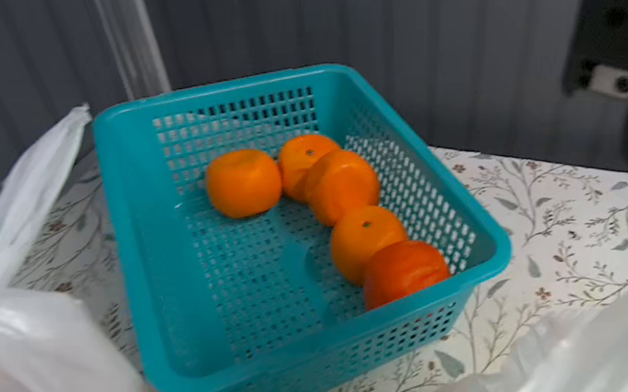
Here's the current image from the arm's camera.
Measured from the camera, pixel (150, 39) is 78.4 cm away.
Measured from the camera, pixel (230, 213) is 56.7 cm away.
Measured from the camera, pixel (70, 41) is 71.3 cm away.
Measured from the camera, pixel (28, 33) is 66.3 cm away.
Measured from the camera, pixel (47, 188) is 38.6 cm away.
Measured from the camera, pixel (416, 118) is 70.2 cm away.
